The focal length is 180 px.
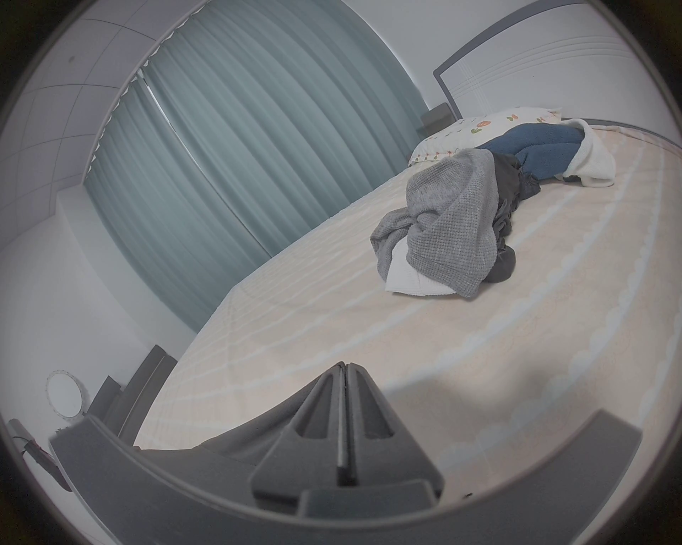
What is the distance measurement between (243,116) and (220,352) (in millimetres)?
1543

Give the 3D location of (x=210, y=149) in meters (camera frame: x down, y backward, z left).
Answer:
(-0.982, -1.098, 1.036)

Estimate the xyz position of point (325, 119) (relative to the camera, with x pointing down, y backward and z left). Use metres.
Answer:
(-1.090, -1.077, 0.108)

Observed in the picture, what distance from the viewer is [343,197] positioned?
1.345 meters

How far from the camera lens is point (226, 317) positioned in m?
0.762

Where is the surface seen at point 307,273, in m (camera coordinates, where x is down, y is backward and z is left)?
(0.003, -0.536, 0.097)

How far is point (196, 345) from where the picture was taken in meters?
0.742

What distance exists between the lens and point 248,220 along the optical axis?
140.8cm

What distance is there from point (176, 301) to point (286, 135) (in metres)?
2.291

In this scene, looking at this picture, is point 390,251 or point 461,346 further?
point 390,251

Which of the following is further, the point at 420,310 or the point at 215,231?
the point at 215,231

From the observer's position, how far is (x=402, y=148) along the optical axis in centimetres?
121.8

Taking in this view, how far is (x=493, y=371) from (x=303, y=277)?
49.2cm

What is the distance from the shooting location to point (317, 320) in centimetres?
31.4

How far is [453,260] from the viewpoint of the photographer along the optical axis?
6.17 inches

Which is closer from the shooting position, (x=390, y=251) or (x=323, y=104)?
(x=390, y=251)

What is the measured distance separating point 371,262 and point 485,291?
0.719ft

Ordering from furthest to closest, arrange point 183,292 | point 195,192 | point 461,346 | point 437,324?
point 183,292 > point 195,192 > point 437,324 > point 461,346

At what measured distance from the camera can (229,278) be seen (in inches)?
66.04

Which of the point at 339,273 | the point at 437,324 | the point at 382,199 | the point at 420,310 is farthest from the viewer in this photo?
the point at 382,199

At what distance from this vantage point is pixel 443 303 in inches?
7.53

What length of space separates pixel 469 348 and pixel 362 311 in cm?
15.3

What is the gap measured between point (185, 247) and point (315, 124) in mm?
1653
